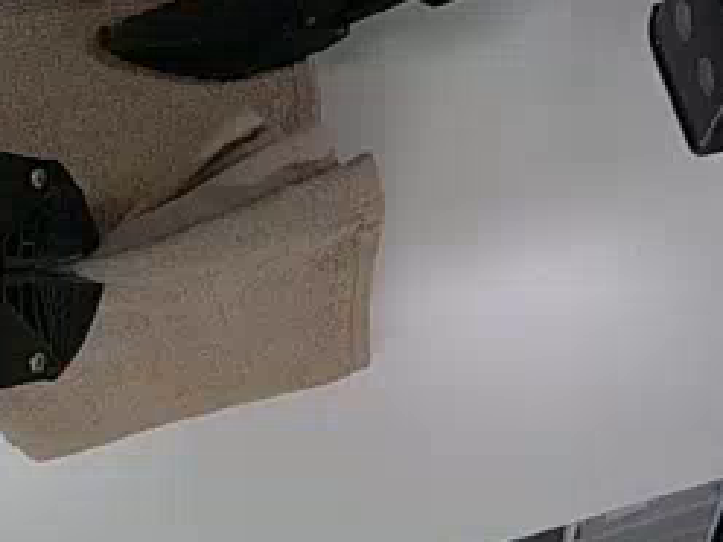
Find the distance between the point at 616,292 and the camera. In cm, please. A rough figure will do. Say it as you would aloud.
forty-three centimetres
How far off is the point at 543,371 from whoever took this picture, in cm? A rough figure will do. Say it as you would aloud.
forty-five centimetres
Is the point at 651,132 at less than 22 centimetres from the camera? Return a boolean.
false
Give me the depth of the point at 671,263. In cm, please. A rough figure will do. Say it as you would aloud.
forty-three centimetres
What is the distance between the camera and the point at 692,234, in cm? A rough figure will do. Say it as you would aloud.
forty-three centimetres
